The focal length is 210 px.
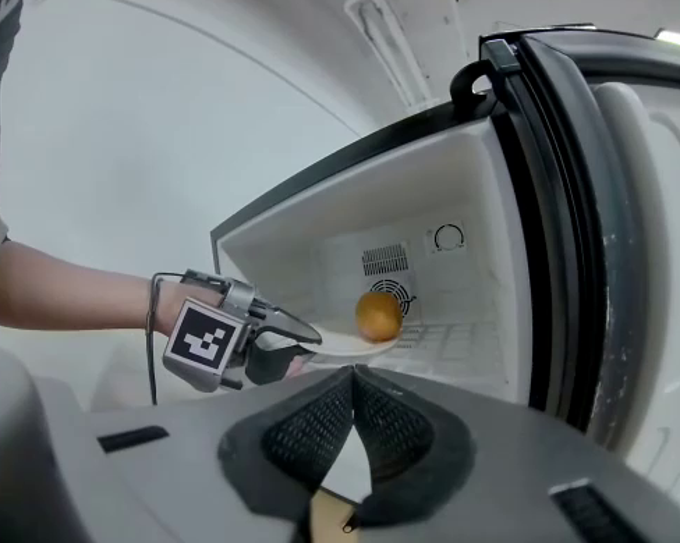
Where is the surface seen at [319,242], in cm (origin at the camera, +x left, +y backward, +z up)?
(4.3, -44.5, 6.1)

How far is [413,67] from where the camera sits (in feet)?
4.02

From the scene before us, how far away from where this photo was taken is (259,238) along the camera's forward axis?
0.954 ft

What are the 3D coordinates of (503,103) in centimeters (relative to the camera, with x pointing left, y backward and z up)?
(-8.1, -6.9, 8.4)

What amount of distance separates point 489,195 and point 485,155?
26mm

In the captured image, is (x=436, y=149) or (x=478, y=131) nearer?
(x=478, y=131)

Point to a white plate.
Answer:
(344, 345)

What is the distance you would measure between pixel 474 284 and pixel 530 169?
9.74 inches

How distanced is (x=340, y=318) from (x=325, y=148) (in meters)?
0.94

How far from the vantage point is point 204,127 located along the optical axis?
49.6 cm

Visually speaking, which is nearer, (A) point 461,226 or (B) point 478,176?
(B) point 478,176

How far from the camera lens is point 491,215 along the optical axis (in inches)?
4.51

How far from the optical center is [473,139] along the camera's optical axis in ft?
0.34

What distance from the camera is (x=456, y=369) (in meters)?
0.17

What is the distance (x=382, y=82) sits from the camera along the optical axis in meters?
1.89

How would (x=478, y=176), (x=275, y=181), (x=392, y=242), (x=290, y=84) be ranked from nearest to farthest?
(x=478, y=176) → (x=392, y=242) → (x=275, y=181) → (x=290, y=84)

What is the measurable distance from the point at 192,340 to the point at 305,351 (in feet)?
0.44

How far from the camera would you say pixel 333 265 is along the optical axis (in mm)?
430

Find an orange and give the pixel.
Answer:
(379, 313)
